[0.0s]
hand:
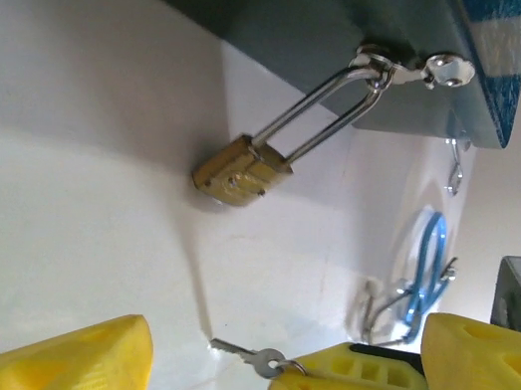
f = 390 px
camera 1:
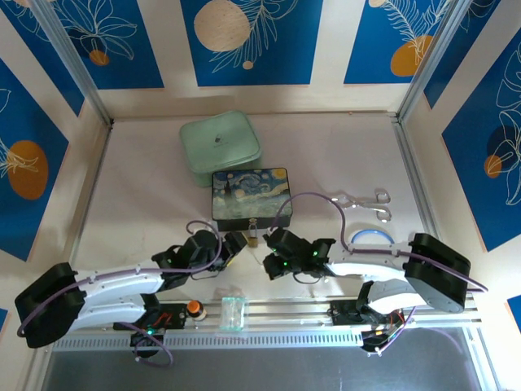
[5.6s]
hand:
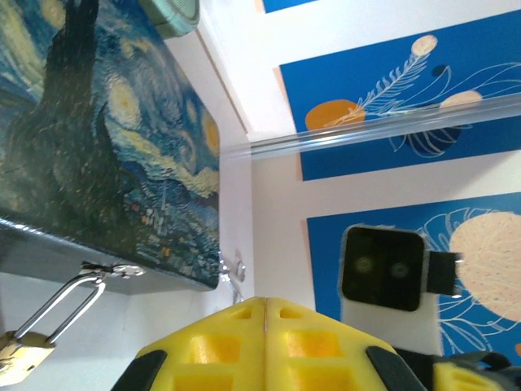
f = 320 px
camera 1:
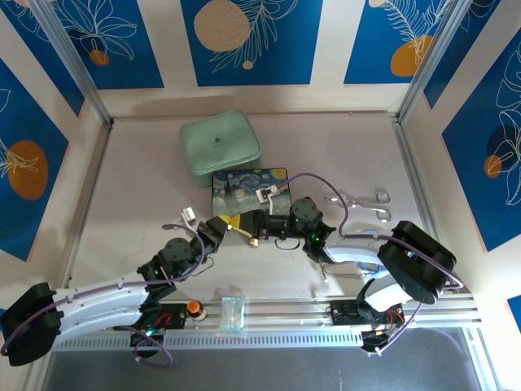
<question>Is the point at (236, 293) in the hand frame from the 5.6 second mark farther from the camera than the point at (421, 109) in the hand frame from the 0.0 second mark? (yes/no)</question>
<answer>Yes</answer>
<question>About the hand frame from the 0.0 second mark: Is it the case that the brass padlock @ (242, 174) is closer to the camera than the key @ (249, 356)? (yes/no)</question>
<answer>Yes</answer>
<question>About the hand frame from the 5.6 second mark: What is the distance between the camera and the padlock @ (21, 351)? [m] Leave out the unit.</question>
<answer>0.168</answer>
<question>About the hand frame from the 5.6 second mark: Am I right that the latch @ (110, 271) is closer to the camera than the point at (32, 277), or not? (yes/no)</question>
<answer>Yes</answer>
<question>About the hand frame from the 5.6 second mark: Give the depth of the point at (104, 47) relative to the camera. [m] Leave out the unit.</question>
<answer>0.176</answer>
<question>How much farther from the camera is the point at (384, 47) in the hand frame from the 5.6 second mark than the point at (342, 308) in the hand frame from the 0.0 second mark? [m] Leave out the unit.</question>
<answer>0.396</answer>
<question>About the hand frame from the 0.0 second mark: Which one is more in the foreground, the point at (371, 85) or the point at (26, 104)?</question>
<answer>point at (26, 104)</answer>
